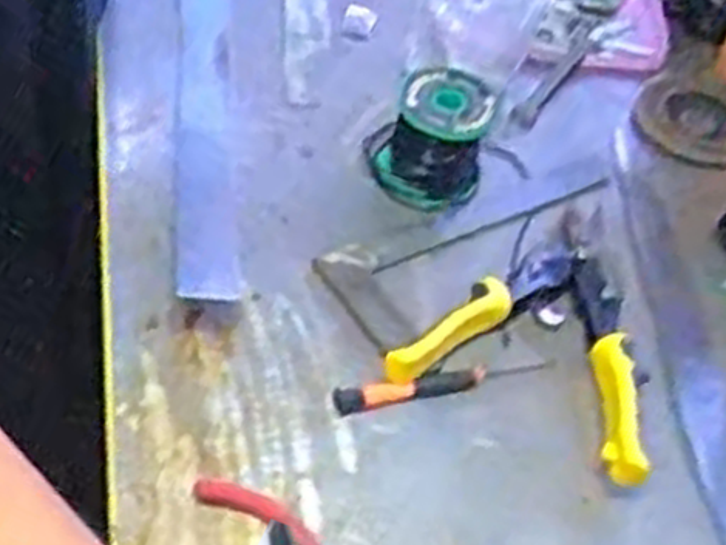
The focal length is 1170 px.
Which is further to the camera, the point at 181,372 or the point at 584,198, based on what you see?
the point at 584,198

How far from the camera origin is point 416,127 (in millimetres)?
832

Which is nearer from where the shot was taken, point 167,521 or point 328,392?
point 167,521

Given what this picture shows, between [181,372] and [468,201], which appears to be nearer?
[181,372]

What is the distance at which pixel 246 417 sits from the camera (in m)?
0.701

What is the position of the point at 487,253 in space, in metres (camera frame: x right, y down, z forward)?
(0.084, -0.012, 0.825)

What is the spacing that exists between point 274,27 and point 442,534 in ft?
1.476

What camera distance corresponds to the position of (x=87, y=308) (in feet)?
2.616

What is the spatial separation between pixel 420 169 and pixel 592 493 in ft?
0.870

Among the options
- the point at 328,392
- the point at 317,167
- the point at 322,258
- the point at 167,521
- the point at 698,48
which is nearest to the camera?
the point at 167,521

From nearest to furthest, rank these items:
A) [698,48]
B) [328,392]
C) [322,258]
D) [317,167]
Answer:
[328,392], [322,258], [317,167], [698,48]

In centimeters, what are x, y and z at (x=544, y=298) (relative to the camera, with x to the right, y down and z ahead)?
(11.7, 1.8, 78.8)

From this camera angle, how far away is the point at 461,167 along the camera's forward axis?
32.69 inches

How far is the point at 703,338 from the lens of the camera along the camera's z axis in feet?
2.603

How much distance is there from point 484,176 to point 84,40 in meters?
0.303

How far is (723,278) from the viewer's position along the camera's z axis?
83.4 centimetres

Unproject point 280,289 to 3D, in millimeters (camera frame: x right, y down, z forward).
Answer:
(-54, 11, 760)

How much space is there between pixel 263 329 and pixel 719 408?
28.8cm

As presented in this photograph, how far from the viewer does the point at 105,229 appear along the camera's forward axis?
0.795 meters

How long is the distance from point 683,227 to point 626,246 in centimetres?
10.1

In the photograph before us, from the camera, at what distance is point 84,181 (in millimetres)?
794

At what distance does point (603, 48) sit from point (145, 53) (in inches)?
14.62

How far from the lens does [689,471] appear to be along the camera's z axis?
71.7cm
